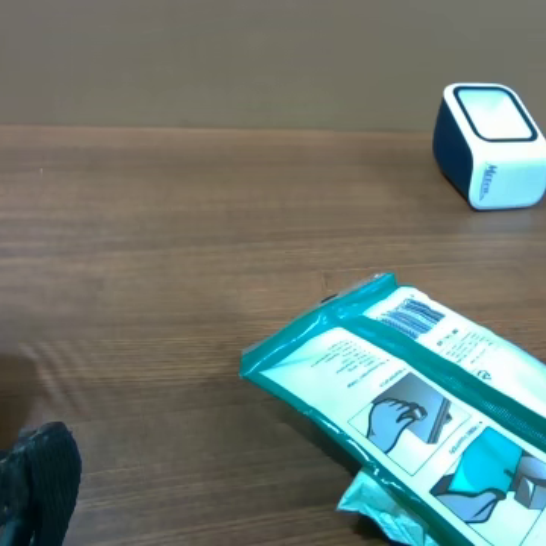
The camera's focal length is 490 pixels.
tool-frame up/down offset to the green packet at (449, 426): down 3.8 in
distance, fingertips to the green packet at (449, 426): 6.1 in
